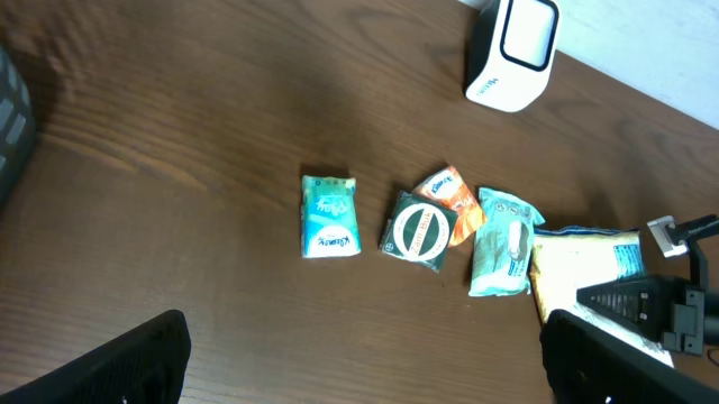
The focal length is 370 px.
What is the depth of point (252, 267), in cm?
33.1
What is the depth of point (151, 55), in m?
0.341
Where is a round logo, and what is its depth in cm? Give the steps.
Location: (412, 251)
Edge pixels: (421, 203), (421, 260)
Span in pixels = 260 - 203 = 57 px
Physical span ≈ 5.6 cm
Depth = focal length × physical span / span in pixels = 370 × 5.6 / 57 = 36.4 cm
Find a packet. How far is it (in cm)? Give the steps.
Location: (330, 230)
Edge pixels: (330, 177), (330, 256)
Span in pixels = 256 - 177 = 79 px
Physical span ≈ 7.2 cm
Depth = focal length × physical span / span in pixels = 370 × 7.2 / 79 = 33.7 cm
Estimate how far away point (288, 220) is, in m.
0.352
